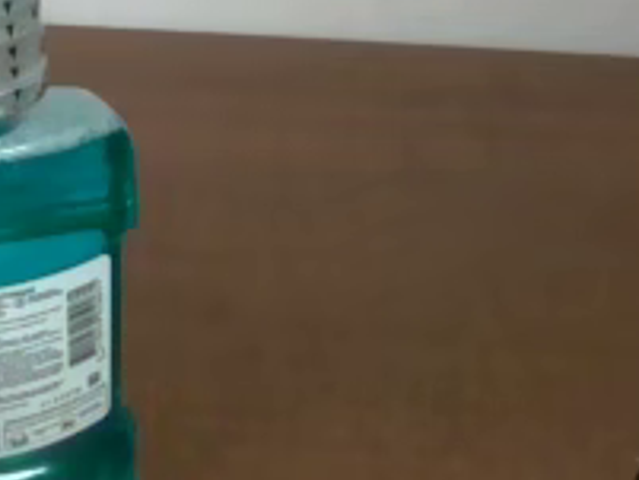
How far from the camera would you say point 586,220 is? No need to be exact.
~48 cm
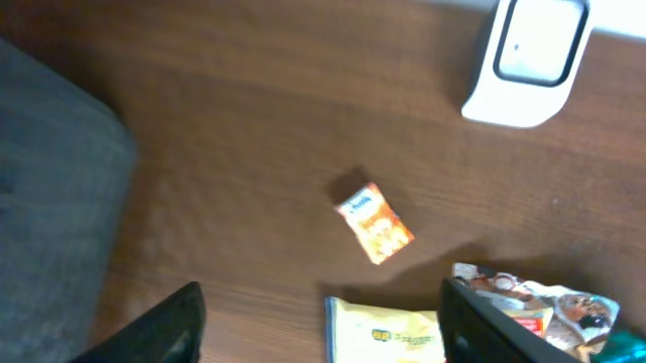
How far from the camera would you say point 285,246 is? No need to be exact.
~39 cm
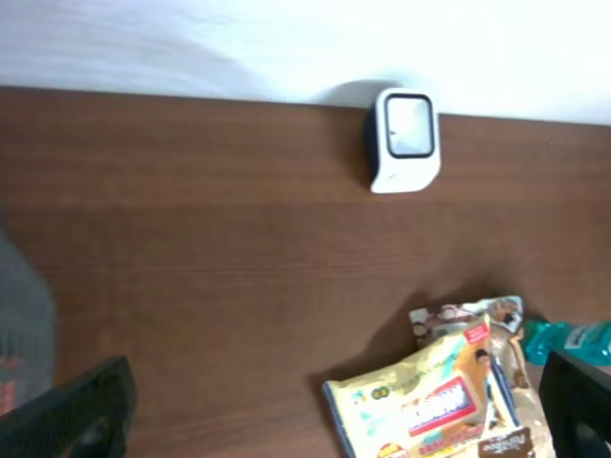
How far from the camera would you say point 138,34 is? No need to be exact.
~46 cm
